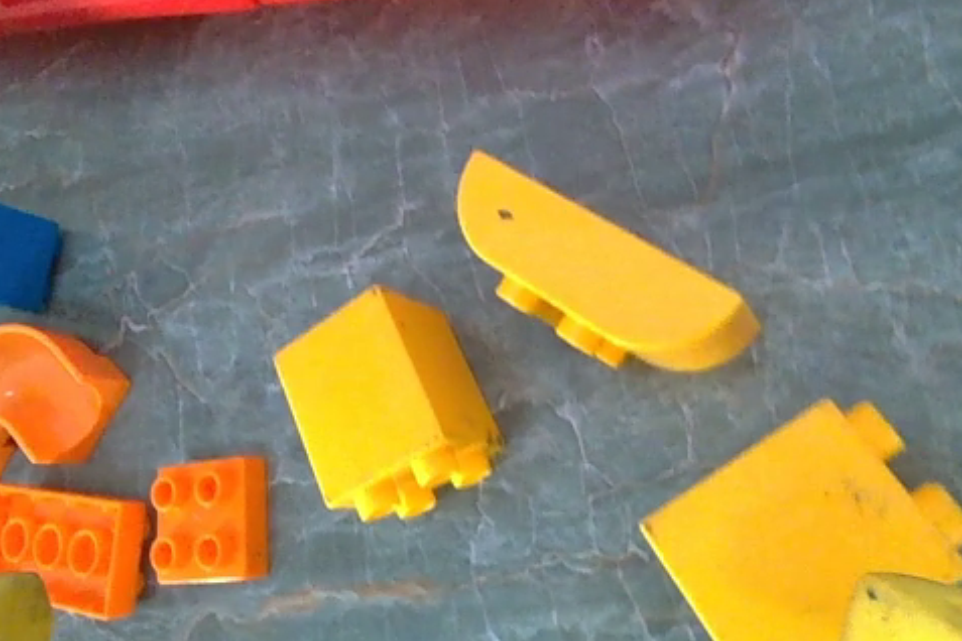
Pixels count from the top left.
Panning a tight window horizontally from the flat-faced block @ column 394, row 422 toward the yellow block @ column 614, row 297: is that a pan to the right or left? right
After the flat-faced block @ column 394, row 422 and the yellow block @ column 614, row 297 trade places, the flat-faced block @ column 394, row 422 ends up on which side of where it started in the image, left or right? right
